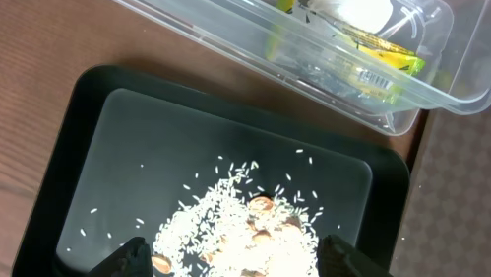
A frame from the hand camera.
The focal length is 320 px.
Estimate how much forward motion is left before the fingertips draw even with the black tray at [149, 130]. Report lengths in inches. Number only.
7.2
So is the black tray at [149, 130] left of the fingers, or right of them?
left
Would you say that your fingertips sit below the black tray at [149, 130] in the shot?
yes
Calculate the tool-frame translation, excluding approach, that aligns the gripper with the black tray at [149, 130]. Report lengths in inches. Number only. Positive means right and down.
(-2.8, 1.7)
